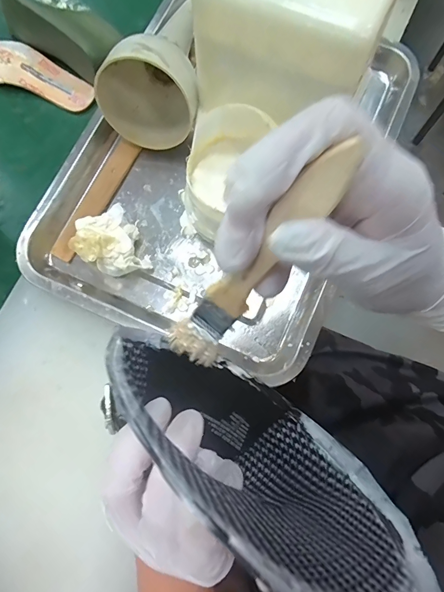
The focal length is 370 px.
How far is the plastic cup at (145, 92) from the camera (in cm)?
34.0
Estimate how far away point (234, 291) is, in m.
0.17
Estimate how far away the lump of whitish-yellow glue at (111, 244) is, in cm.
33.8
